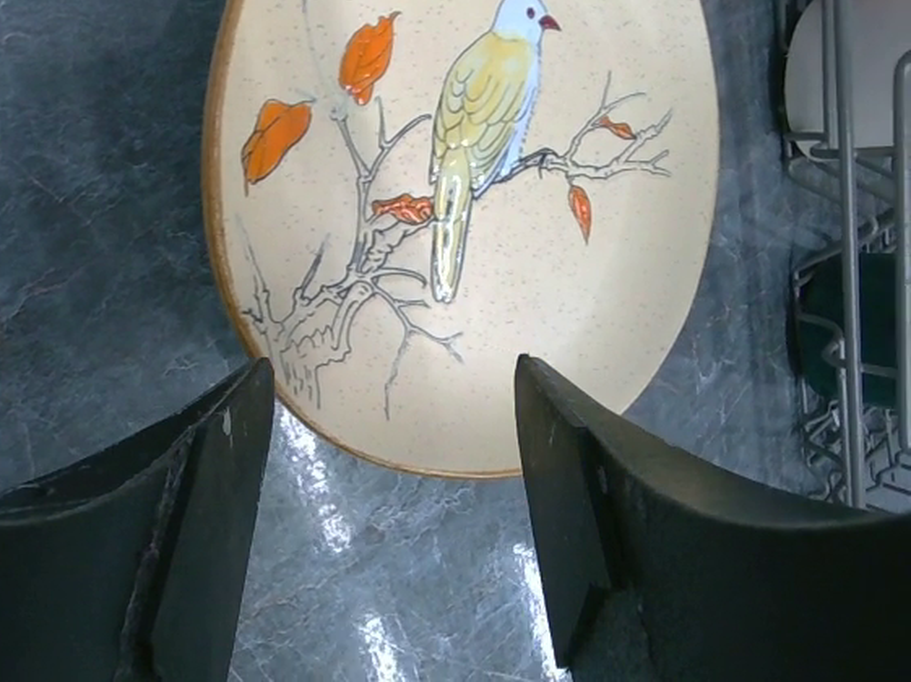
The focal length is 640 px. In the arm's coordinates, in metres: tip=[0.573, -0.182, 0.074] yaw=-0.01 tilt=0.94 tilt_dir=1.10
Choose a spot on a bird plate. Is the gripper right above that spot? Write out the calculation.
Bird plate: at (461, 138)
Going straight down, the gripper lands at: (337, 355)
Error right in the picture ~ 0.045 m
Error up in the picture ~ 0.063 m
Picture right, in the arm's axes = (cos(yaw), sin(yaw)) = (cos(-0.01), sin(-0.01)) = (1.000, -0.010)
Picture up, in the arm's axes = (-sin(yaw), cos(yaw)) = (0.010, 1.000)
Move = error right * picture right + error up * picture up = 0.045 * (1.000, -0.010) + 0.063 * (0.010, 1.000) = (0.046, 0.063) m
Target = tip + move = (0.573, -0.182) + (0.046, 0.063) = (0.619, -0.119) m
Distance to move = sqrt(0.046**2 + 0.063**2) = 0.078 m
Lined up (within 0.02 m)? 0.078 >= 0.02, so no
